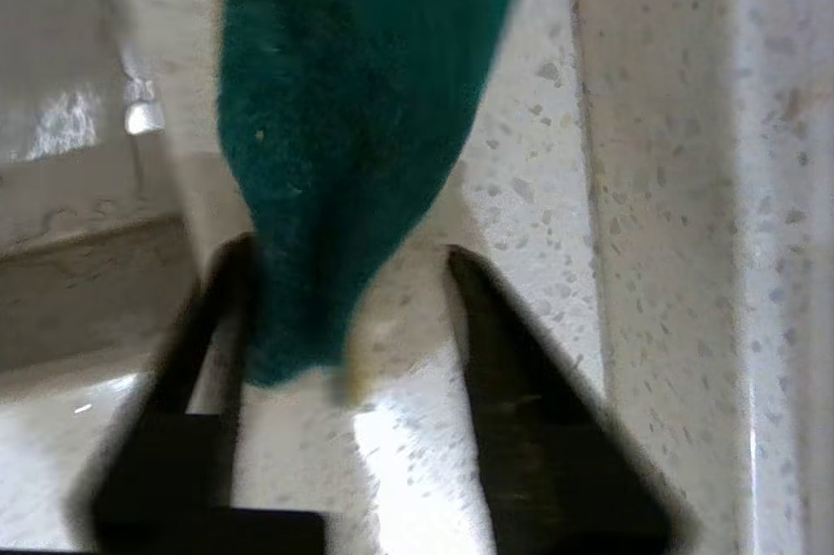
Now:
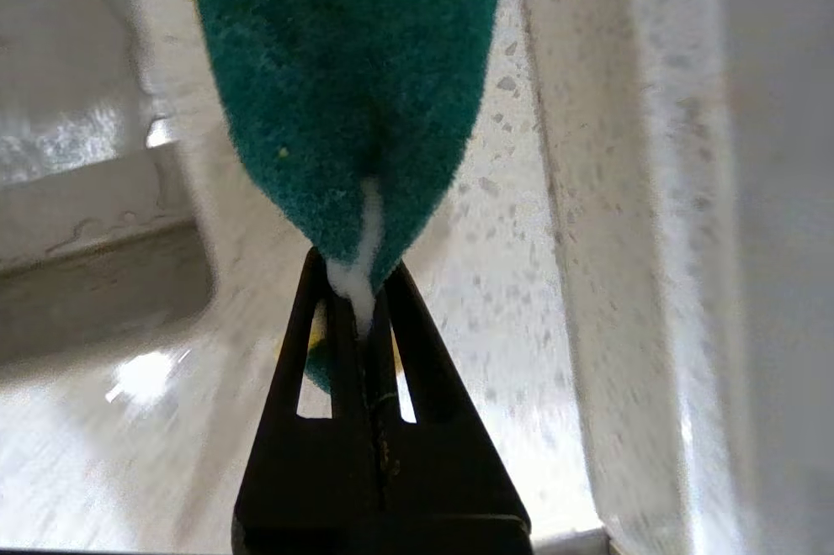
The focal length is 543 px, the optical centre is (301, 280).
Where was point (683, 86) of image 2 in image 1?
[784, 74]
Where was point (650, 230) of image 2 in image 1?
[726, 247]
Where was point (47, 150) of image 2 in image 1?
[17, 133]
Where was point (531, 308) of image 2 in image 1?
[563, 326]
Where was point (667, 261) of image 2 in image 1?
[747, 284]
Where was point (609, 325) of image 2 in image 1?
[658, 350]
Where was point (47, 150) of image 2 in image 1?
[17, 134]
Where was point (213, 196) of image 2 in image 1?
[204, 192]
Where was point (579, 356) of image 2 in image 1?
[613, 381]
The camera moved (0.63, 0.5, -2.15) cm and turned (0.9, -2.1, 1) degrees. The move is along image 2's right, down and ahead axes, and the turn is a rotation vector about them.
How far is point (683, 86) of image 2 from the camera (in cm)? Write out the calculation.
In image 1: (784, 74)
Lens distortion: small
Corrected for the turn = (784, 74) rotated by (-0.9, 2.1, -1) degrees = (814, 68)
Disparity in x = 814 - 683 = 131 px
Pixels from centre = 814 - 301 = 513 px
Depth = (focal length * move right - pixels from centre * move ahead) / disparity = (543 * 0.63 - 513 * (-2.15)) / 131 = (342.09 - (-1102.95)) / 131 = 1445.04 / 131 = 11.0 cm
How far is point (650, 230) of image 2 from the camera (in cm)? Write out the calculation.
In image 1: (726, 247)
Lens distortion: small
Corrected for the turn = (726, 247) rotated by (-0.9, 2.1, -1) degrees = (758, 247)
Disparity in x = 758 - 650 = 108 px
Pixels from centre = 758 - 301 = 457 px
Depth = (focal length * move right - pixels from centre * move ahead) / disparity = (543 * 0.63 - 457 * (-2.15)) / 108 = (342.09 - (-982.55)) / 108 = 1324.64 / 108 = 12.3 cm
